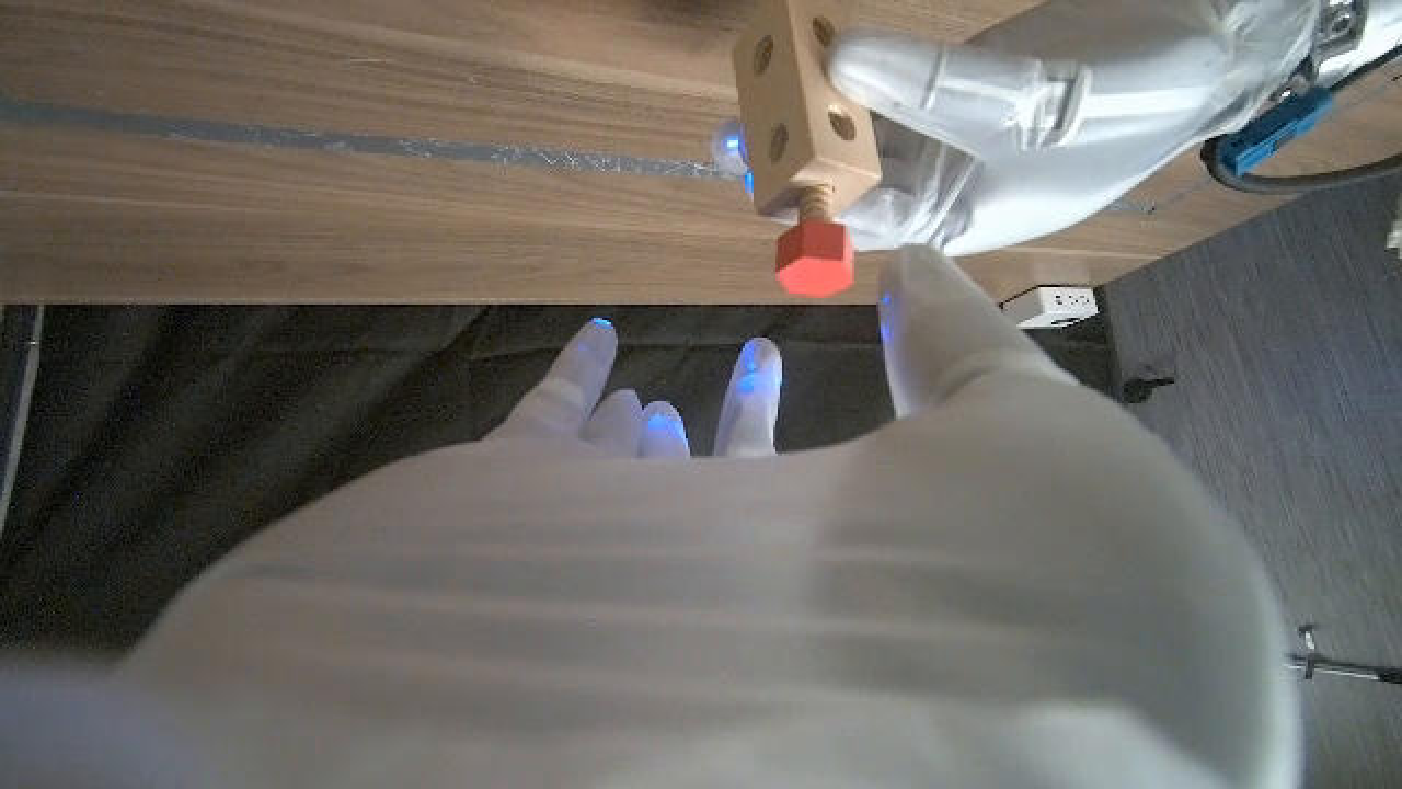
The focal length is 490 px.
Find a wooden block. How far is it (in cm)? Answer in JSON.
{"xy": [811, 139], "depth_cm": 15.3}
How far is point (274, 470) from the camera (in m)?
0.491
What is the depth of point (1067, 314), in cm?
91.6
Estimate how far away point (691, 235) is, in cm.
50.9
